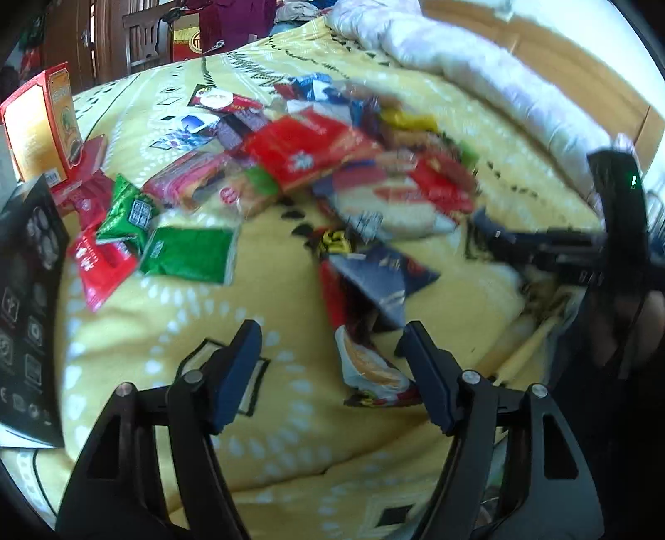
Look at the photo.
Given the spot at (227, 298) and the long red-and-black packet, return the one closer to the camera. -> The long red-and-black packet, it seems.
